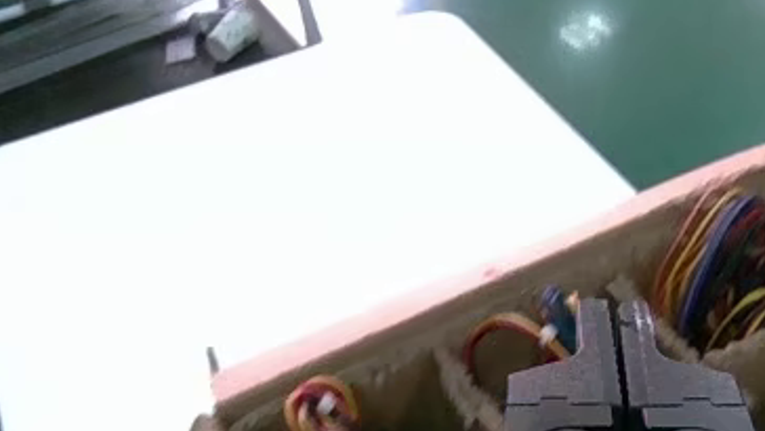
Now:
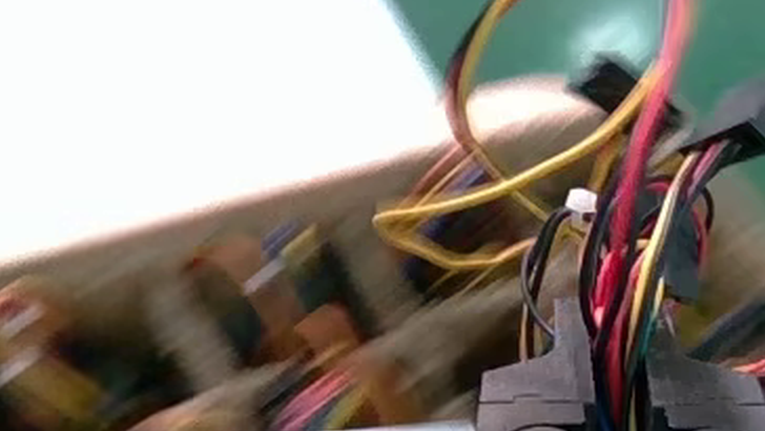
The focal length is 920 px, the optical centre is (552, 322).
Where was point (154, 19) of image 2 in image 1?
[383, 194]
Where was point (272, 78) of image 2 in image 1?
[495, 224]
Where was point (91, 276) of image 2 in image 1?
[380, 366]
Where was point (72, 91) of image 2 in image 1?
[321, 267]
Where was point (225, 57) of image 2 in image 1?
[450, 214]
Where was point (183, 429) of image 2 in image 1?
out of view
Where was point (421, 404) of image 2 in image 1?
out of view
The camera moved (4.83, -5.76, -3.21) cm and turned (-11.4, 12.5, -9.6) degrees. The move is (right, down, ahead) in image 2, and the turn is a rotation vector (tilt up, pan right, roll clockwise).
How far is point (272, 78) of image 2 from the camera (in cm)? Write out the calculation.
Same point in image 1: (495, 224)
Lens distortion: small
Corrected for the turn = (495, 224) rotated by (11.4, -12.5, 9.6) degrees = (316, -2)
Shift in y = -2 - 78 = -80 px
Pixels from centre = -2 - 322 = -324 px
Depth = (focal length * move down - pixels from centre * move ahead) / shift = (920 * (-5.76) - (-324) * (-3.21)) / (-80) = (-5299.2 - 1040.04) / (-80) = -6339.24 / (-80) = 79.2 cm
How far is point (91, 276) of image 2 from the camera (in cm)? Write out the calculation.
Same point in image 1: (380, 366)
Lens distortion: small
Corrected for the turn = (380, 366) rotated by (11.4, -12.5, 9.6) degrees = (167, 129)
Shift in y = 129 - 276 = -147 px
Pixels from centre = 129 - 322 = -193 px
Depth = (focal length * move down - pixels from centre * move ahead) / shift = (920 * (-5.76) - (-193) * (-3.21)) / (-147) = (-5299.2 - 619.53) / (-147) = -5918.73 / (-147) = 40.3 cm
